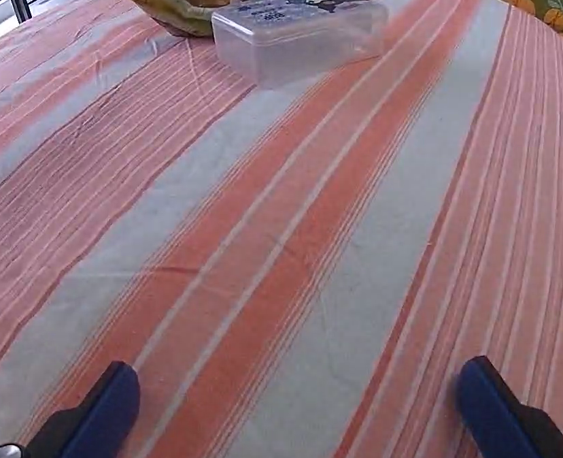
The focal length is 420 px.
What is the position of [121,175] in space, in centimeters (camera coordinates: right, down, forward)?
(-6.9, -2.4, 17.0)

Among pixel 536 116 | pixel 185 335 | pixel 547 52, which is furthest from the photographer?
pixel 547 52

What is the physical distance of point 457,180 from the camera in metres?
0.160

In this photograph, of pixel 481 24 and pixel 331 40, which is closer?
pixel 331 40

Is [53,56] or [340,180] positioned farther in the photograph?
[53,56]

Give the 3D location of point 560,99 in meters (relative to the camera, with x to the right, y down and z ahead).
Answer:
(0.171, -0.084, 0.209)

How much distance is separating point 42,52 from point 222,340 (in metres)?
0.308

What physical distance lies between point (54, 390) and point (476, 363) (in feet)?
0.406

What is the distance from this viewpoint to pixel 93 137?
192 mm

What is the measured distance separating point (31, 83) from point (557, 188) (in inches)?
12.88

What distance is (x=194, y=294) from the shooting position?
0.426 feet

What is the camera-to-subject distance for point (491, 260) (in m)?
0.133

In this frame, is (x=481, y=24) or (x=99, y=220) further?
(x=481, y=24)

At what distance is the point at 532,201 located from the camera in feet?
0.497

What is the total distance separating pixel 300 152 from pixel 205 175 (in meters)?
0.040

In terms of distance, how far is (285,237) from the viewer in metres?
0.143

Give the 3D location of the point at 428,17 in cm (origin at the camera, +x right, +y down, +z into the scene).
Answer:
(11.2, -16.8, 28.5)

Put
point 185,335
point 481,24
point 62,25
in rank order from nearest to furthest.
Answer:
1. point 185,335
2. point 481,24
3. point 62,25

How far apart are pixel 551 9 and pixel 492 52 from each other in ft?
0.619

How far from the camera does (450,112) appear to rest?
19.3 cm

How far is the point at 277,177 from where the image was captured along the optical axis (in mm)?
163

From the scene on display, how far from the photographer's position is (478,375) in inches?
3.77

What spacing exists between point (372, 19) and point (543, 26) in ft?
0.706
